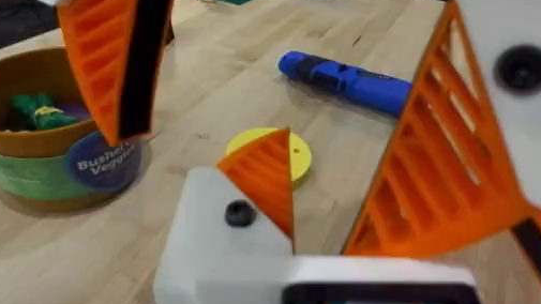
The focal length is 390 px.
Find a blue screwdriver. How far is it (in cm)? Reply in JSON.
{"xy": [374, 90], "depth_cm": 48.5}
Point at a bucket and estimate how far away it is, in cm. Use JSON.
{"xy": [58, 170], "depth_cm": 29.6}
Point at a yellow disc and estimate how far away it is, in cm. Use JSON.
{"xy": [300, 152], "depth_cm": 40.5}
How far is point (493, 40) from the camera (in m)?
0.098
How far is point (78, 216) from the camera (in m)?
0.337
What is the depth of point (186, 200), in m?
0.114
